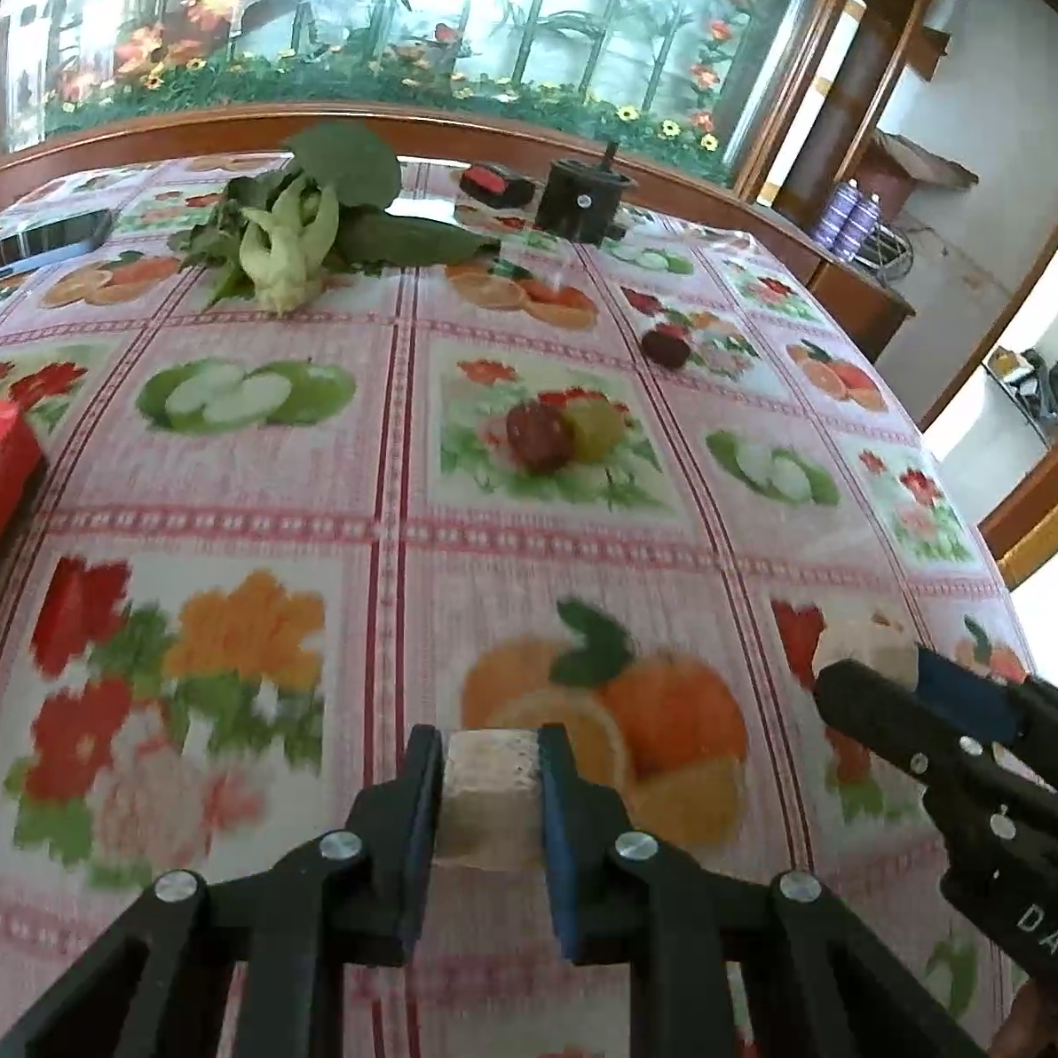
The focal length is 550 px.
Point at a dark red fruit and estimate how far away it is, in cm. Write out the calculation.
Location: (540, 430)
Opposite edges: (532, 399), (547, 474)
Size in pixels = sqrt((547 - 532)^2 + (474 - 399)^2) = 76 px
True size: about 2.7 cm
Distance = focal length * true size / size in pixels = 550 * 2.7 / 76 = 19.5 cm
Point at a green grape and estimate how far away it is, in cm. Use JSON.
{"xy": [596, 426], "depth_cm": 18.5}
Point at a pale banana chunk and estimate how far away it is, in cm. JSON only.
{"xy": [491, 810], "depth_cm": 10.1}
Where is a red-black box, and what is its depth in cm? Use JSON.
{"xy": [498, 186], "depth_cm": 34.0}
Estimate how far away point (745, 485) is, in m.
0.217
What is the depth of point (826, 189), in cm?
88.9
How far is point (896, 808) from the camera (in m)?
0.148
